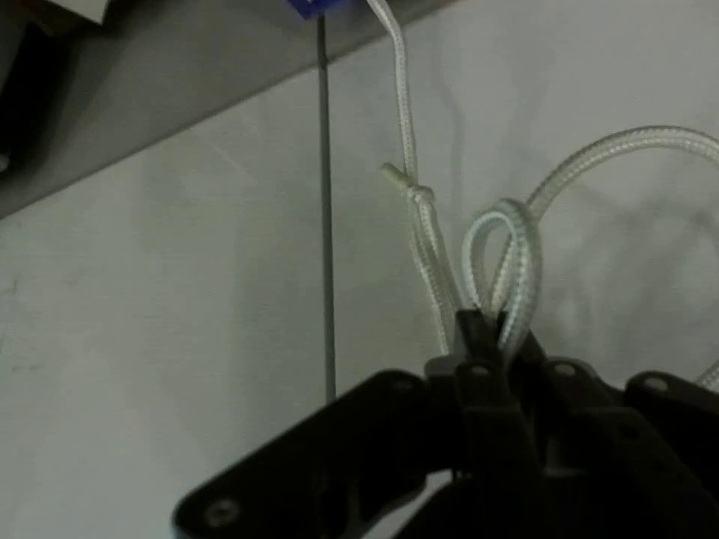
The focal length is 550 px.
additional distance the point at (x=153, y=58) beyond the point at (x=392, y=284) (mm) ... 271
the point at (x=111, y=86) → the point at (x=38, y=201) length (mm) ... 141
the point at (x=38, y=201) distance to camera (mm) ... 551
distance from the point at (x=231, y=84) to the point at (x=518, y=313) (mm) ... 405
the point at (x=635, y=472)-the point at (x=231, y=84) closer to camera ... point at (x=635, y=472)
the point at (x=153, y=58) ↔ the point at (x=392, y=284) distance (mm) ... 418
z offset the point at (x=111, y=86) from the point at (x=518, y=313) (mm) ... 443
